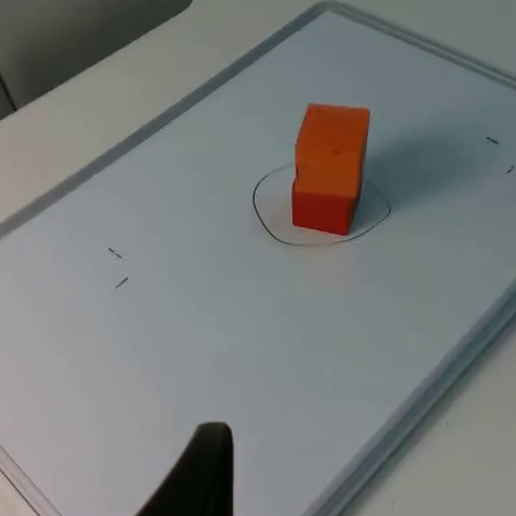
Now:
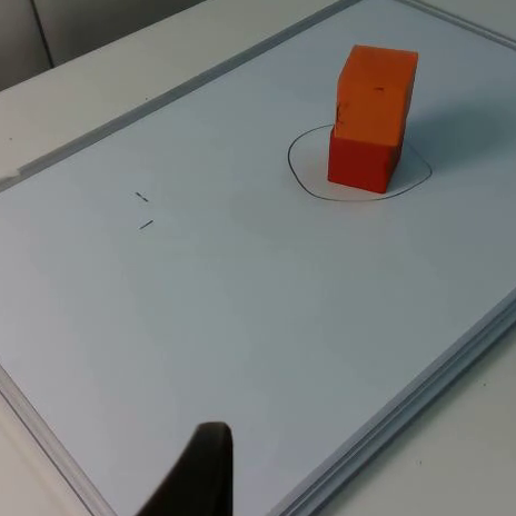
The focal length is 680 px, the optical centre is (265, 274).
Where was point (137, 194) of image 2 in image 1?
[110, 250]
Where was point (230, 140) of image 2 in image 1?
[196, 185]
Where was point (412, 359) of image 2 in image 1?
[380, 408]
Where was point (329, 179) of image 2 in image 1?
[294, 224]
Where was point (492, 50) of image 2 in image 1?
[444, 71]
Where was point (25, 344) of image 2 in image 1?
[15, 417]
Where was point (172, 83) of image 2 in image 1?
[135, 124]
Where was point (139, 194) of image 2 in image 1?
[112, 250]
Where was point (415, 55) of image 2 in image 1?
[367, 112]
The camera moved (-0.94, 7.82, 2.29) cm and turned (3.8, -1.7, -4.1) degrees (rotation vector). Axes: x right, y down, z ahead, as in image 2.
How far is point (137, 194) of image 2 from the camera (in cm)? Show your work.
In image 1: (110, 250)
Lens distortion: small
With the camera's turn undone = (110, 250) rotated by (-3.8, 1.7, 4.1) degrees = (132, 285)
Shift in y = 285 − 194 = 91 px
Pixels from centre = 285 − 274 = 11 px
Depth = (focal length × move down − pixels from centre × move ahead) / shift = (680 × 7.82 − 11 × 2.29) / 91 = (5317.6 − 25.19) / 91 = 5292.41 / 91 = 58.2 cm
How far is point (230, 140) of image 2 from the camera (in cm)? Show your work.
In image 1: (196, 185)
Lens distortion: small
With the camera's turn undone = (196, 185) rotated by (-3.8, 1.7, 4.1) degrees = (222, 227)
Shift in y = 227 − 140 = 87 px
Pixels from centre = 227 − 274 = -47 px
Depth = (focal length × move down − pixels from centre × move ahead) / shift = (680 × 7.82 − (-47) × 2.29) / 87 = (5317.6 − (-107.63)) / 87 = 5425.23 / 87 = 62.4 cm
